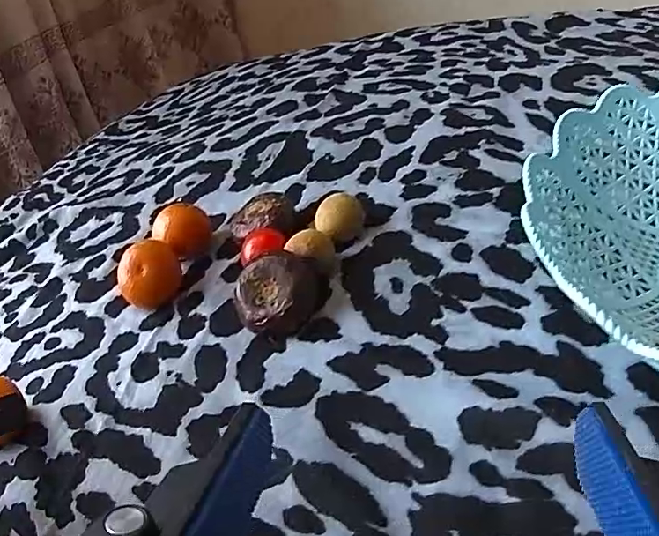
> which is deeper the spot at (100, 273) or the spot at (440, 395)
the spot at (100, 273)
> Between the spot at (395, 40) and the spot at (428, 442), which is further from where the shot was taken?
the spot at (395, 40)
> Depth of the spot at (248, 133) from the viewer, in cm?
about 45.3 cm
> need distance the spot at (88, 242) to the spot at (440, 395)
Measure in cm.
about 32.6 cm
> Guess how far the spot at (437, 126) is from the lens. Measure in cm.
about 36.6 cm
> At what distance from the camera does the spot at (88, 242) appear, in cm?
about 41.0 cm
> Give me the direct distance from the spot at (395, 40) to the spot at (437, 126). Measure in cm.
about 24.7 cm
